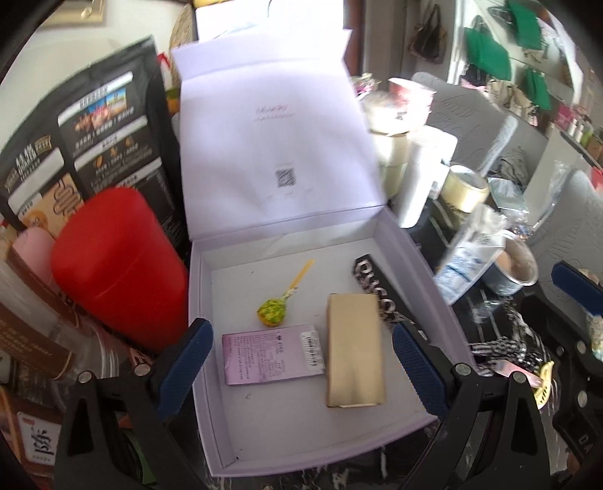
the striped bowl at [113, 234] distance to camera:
striped bowl not visible
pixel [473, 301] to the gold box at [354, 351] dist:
19.2 cm
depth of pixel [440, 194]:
36.8 cm
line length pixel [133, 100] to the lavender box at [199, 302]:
21.3 cm
